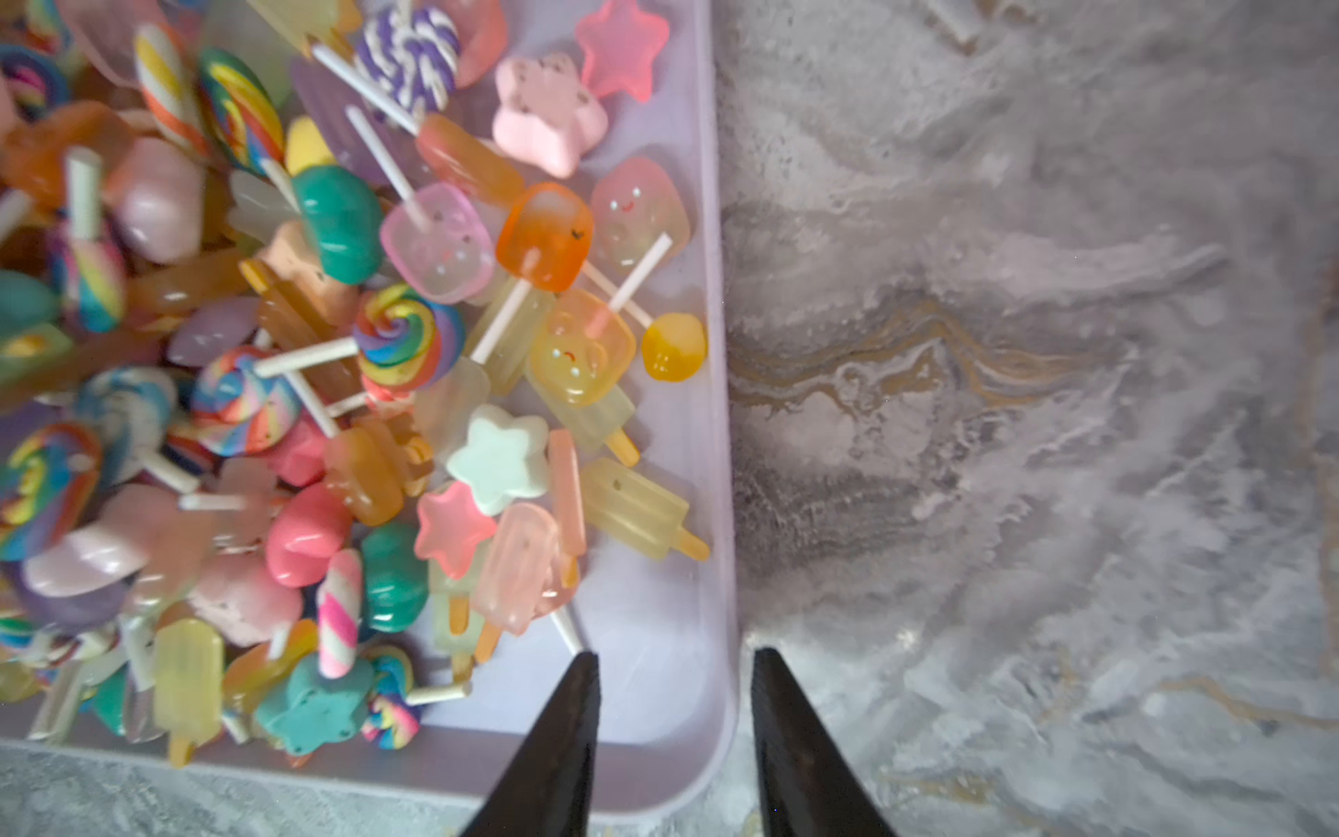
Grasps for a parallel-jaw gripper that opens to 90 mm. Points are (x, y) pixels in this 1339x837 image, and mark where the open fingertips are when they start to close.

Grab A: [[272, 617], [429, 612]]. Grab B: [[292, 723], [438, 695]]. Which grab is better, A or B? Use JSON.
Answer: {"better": "A", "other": "misses"}

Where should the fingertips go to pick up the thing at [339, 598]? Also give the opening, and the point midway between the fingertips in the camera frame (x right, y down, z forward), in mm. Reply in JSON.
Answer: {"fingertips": [[289, 618], [412, 614]], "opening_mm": 30, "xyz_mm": [-76, 46, 112]}

